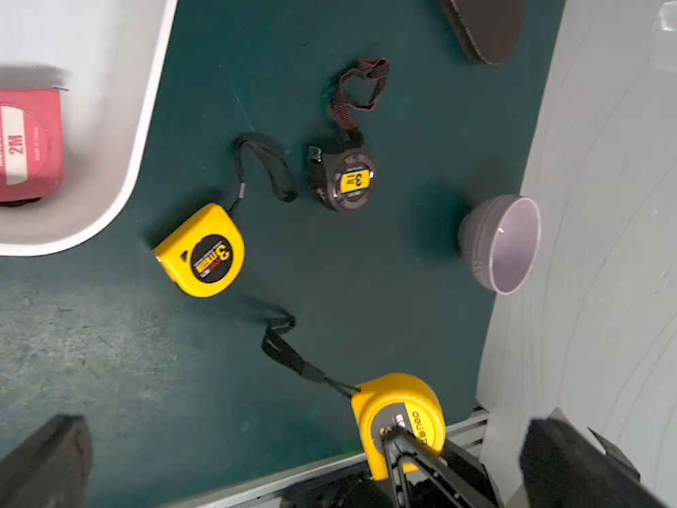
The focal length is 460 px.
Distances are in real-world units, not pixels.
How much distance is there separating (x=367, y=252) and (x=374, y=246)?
0.44 inches

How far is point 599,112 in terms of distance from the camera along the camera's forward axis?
64.6 centimetres

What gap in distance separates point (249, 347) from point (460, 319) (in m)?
0.337

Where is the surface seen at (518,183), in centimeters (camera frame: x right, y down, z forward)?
(25.3, -9.8, 66.3)

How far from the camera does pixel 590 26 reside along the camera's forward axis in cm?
65.0

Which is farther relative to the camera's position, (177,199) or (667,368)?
(667,368)

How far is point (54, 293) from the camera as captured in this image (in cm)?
29.2

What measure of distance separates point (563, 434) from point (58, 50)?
0.299 metres

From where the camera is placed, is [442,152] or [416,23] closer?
[416,23]

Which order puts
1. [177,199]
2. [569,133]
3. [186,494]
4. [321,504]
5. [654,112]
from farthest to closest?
1. [569,133]
2. [654,112]
3. [321,504]
4. [186,494]
5. [177,199]

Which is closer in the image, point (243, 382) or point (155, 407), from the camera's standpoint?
point (155, 407)

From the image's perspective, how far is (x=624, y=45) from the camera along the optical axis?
62.6 centimetres

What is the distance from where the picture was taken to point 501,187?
637 mm

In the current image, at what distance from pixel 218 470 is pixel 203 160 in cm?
26.1

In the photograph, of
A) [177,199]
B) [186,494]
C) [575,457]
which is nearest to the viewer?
[575,457]

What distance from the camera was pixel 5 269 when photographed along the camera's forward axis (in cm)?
26.9

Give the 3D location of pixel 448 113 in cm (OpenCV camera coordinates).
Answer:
(12.4, -15.3, 51.7)

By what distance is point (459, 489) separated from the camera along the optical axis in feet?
1.019

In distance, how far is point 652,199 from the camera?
0.609 m

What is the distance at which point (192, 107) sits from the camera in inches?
12.49

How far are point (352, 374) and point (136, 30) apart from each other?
1.264 ft

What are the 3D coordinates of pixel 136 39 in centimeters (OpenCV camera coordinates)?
(-11.9, -11.8, 24.8)

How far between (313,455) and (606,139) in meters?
0.540
